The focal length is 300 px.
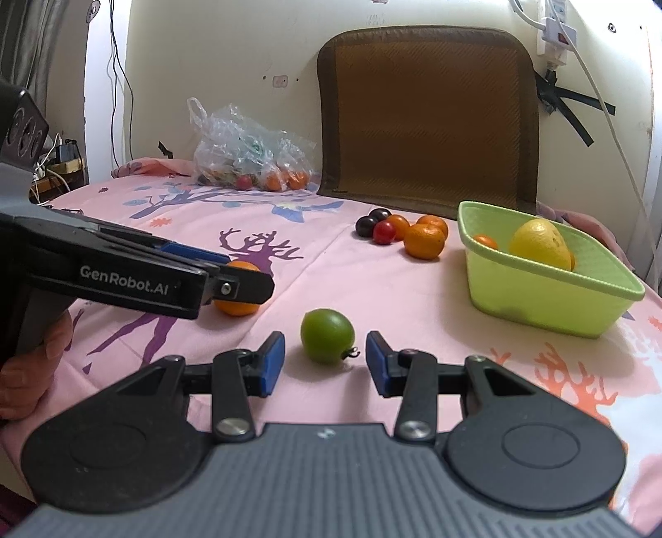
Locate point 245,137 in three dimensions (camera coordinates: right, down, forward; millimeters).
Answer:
(-147, -242, 537)

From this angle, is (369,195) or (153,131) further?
(153,131)

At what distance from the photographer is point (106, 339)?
6.23 inches

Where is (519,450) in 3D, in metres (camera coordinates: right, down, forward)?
(0.037, 0.035, 0.041)

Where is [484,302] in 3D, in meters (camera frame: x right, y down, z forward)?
(0.114, 0.027, 0.197)

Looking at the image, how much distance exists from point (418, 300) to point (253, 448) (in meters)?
0.187

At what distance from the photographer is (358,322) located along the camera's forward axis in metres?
0.191

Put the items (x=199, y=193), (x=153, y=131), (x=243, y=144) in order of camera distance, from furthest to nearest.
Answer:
(x=153, y=131) → (x=243, y=144) → (x=199, y=193)

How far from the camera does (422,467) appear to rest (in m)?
0.043

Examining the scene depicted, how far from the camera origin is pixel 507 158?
40.4 cm

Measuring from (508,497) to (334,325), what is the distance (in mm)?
110

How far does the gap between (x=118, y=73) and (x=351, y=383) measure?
0.995 meters

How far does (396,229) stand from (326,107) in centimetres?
31.7

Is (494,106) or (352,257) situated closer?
(352,257)

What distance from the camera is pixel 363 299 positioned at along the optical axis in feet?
0.706

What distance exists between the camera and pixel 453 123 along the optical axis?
0.419 meters

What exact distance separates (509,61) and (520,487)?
0.535m

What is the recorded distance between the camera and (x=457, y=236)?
34.2 centimetres

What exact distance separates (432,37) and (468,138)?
0.181 meters

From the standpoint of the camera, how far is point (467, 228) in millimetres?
288

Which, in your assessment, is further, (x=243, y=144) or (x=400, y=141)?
(x=243, y=144)

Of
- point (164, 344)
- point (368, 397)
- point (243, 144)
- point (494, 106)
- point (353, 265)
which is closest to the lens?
point (368, 397)

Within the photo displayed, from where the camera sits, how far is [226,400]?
0.066 metres
